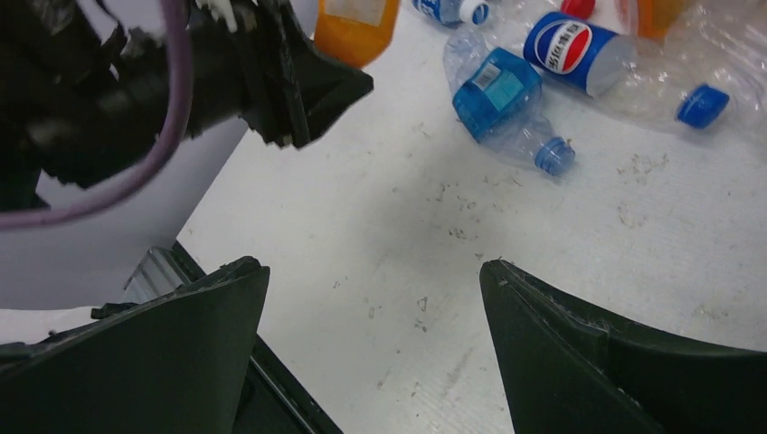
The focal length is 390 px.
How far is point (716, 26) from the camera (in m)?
0.295
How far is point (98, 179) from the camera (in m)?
0.212
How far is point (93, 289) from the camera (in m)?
0.668
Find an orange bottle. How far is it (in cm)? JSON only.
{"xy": [355, 22], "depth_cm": 27.4}
